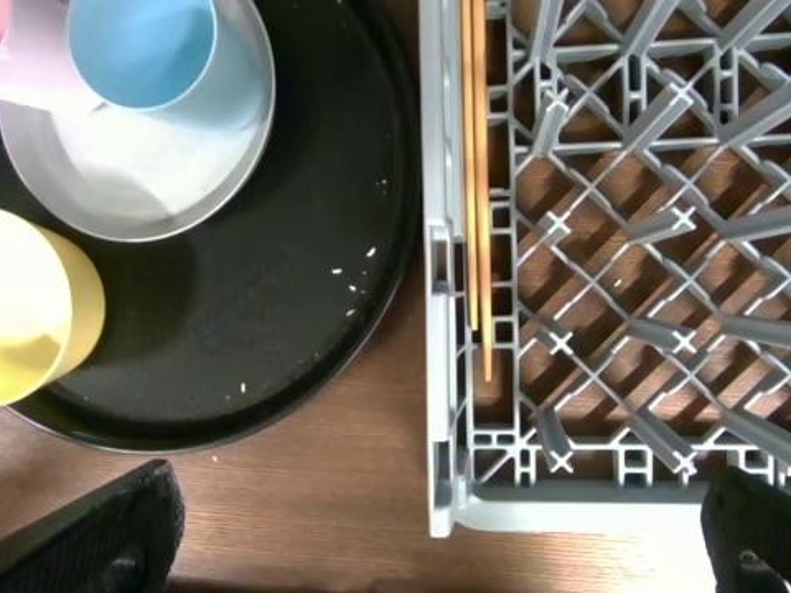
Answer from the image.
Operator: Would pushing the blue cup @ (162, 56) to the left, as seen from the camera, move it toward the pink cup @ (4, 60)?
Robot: yes
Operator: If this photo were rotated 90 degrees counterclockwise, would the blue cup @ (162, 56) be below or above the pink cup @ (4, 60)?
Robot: above
